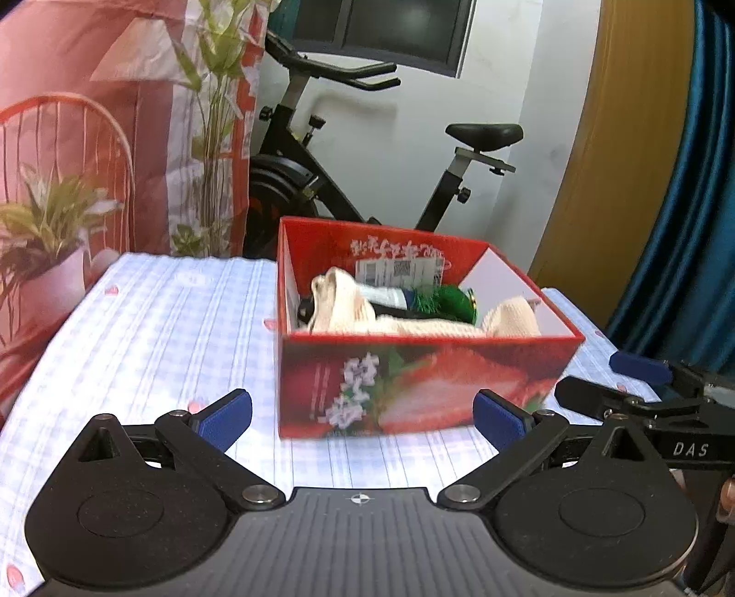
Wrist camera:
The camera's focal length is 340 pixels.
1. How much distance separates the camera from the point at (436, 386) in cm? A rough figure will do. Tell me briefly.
Close to 29 cm.
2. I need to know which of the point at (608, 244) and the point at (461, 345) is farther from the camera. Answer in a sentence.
My answer is the point at (608, 244).
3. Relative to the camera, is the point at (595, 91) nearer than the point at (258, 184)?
yes
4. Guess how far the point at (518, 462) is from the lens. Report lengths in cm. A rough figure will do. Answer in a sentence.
I'd estimate 7 cm.
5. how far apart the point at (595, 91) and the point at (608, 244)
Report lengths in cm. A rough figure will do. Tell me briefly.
Close to 40 cm.
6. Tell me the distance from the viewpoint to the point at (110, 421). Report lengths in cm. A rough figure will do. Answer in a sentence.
The point at (110, 421) sits about 8 cm away.
